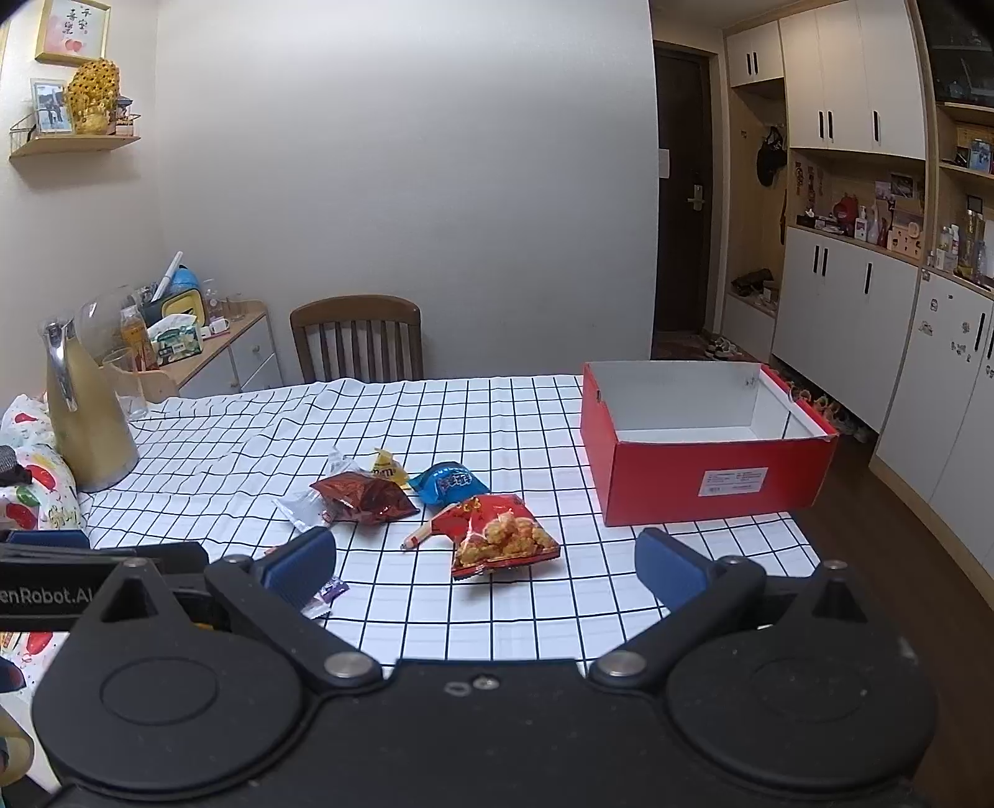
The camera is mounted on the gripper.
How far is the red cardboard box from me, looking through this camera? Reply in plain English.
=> The camera is 426 mm from the red cardboard box.
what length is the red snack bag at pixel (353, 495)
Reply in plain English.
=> Probably 99 mm.
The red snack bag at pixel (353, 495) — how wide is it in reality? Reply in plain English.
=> Something like 54 mm.
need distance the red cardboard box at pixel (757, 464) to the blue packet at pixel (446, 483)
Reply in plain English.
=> My estimate is 340 mm.
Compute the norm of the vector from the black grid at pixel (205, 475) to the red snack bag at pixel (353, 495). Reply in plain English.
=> roughly 305 mm
